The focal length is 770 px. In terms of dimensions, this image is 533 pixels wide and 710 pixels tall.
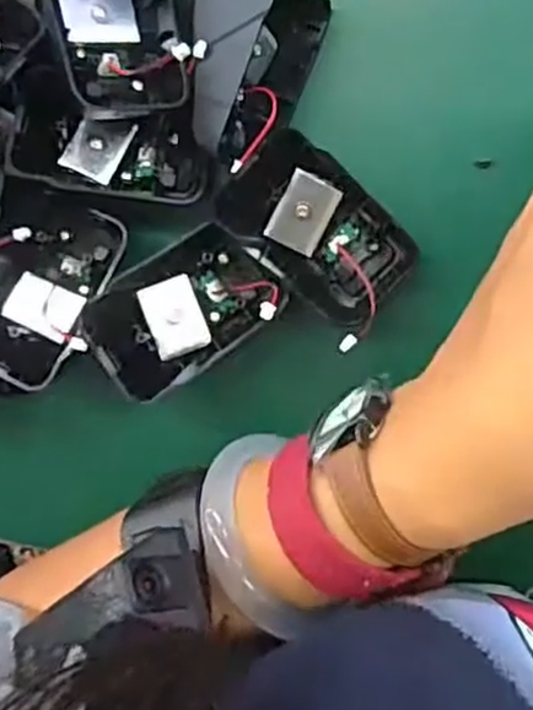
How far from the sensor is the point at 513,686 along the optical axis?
198mm

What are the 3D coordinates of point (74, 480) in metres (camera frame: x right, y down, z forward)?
(-0.081, 0.051, 0.352)

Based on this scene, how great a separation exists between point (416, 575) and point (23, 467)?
0.616 ft

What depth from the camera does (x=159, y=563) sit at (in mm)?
228

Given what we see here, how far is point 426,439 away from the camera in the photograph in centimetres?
21.0

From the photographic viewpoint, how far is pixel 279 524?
0.24m

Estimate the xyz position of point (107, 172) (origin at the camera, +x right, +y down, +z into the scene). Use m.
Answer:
(-0.060, -0.070, 0.291)

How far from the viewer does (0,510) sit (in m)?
0.35

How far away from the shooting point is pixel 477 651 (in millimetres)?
205

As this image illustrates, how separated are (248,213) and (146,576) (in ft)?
0.40

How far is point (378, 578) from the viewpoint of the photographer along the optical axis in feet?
0.76

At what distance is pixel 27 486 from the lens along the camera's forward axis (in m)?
0.35

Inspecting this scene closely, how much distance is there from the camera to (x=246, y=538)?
25.1 cm

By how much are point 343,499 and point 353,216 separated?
0.11 m

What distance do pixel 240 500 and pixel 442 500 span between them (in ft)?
0.25

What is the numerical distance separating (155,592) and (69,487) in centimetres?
14.1

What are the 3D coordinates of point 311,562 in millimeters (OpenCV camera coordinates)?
(14, 58, 234)
